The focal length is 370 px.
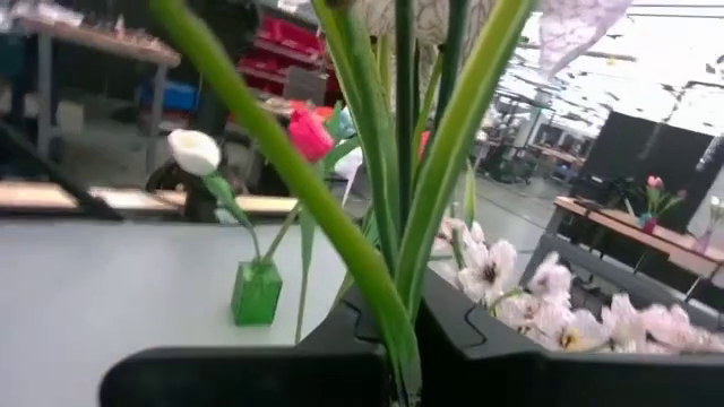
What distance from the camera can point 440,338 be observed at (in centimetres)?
6.4

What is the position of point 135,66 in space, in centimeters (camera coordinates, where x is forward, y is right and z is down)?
(267.5, -169.7, -103.1)

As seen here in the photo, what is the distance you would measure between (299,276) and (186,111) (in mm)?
3775

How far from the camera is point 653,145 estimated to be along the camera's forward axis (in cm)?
261.7

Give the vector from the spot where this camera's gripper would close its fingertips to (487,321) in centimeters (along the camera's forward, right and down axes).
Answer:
(-4.4, 1.1, 0.2)

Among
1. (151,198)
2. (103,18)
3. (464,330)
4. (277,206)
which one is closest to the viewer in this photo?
(464,330)

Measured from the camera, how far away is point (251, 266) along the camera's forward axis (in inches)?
19.52

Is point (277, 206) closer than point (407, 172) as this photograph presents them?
No

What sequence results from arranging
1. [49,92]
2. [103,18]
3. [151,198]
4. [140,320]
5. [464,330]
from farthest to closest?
[103,18] → [49,92] → [151,198] → [140,320] → [464,330]

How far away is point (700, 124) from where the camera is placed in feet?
8.356

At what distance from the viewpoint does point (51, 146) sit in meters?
2.242

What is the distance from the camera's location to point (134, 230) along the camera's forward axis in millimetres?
611

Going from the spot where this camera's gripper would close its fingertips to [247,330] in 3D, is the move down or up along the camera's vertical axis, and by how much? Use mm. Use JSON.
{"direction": "down", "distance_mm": 149}

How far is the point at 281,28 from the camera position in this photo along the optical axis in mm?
4023

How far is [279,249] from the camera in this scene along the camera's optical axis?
706mm

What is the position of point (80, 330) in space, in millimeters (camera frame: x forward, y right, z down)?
(408, -321, 142)

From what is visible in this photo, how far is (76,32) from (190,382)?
2.652 meters

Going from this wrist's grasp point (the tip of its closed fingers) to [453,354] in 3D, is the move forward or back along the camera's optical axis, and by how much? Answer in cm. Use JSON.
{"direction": "back", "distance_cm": 5.0}

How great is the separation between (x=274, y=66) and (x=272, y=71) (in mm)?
74

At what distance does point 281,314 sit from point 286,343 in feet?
0.183

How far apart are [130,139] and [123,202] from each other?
232.0 cm

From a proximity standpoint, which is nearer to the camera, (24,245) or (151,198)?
(24,245)

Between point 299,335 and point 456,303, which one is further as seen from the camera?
point 299,335

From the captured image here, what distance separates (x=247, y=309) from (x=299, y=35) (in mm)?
4228

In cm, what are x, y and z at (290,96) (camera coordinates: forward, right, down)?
(362.0, -73.6, -108.0)

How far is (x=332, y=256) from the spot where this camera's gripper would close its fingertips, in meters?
0.642

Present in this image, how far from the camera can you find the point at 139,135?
8.767ft
